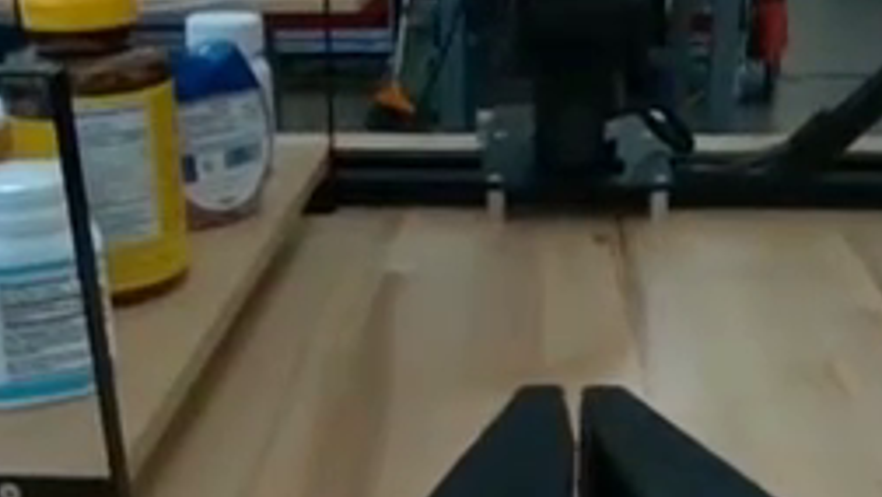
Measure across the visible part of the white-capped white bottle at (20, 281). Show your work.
Physical size ≈ 8.7 cm
Edges: (1, 166), (41, 401)
Size in the image = √((41 - 1)² + (401 - 166)²) = 238 px
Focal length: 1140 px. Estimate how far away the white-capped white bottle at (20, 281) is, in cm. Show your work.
Depth = focal length · physical size / size in the image = 1140 · 8.7 / 238 = 41.7 cm
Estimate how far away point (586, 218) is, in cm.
74.3
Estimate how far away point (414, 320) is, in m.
0.595
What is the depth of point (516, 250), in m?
0.688
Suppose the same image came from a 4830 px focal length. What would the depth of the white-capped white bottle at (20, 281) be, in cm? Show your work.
Depth = focal length · physical size / size in the image = 4830 · 8.7 / 238 = 176.6 cm
